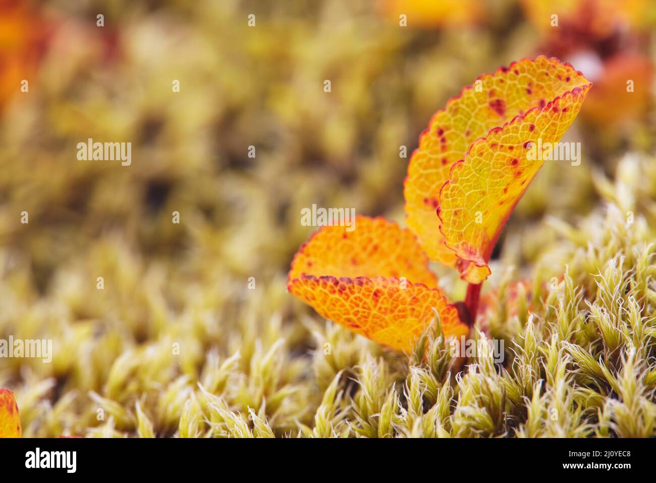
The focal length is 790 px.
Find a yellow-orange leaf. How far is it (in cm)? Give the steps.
Position in the image: (506, 155)
Edge pixels: (457, 266), (555, 60)
Span in the image = √((555 − 457)² + (266 − 60)²) = 228 px
True span ≈ 2.0 cm
Distance from the camera = focal length × true span ÷ span in the image = 790 × 2.0 ÷ 228 = 6.9 cm
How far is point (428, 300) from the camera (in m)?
0.073
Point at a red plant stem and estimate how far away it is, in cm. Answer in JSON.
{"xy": [472, 300], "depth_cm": 7.8}
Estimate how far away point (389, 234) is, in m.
0.079
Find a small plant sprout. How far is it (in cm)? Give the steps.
Position in the image: (442, 208)
Edge pixels: (342, 324), (568, 63)
Span in the image = √((568 − 342)² + (324 − 63)²) = 345 px
True span ≈ 3.2 cm
Distance from the camera = focal length × true span ÷ span in the image = 790 × 3.2 ÷ 345 = 7.3 cm
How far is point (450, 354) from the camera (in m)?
0.076
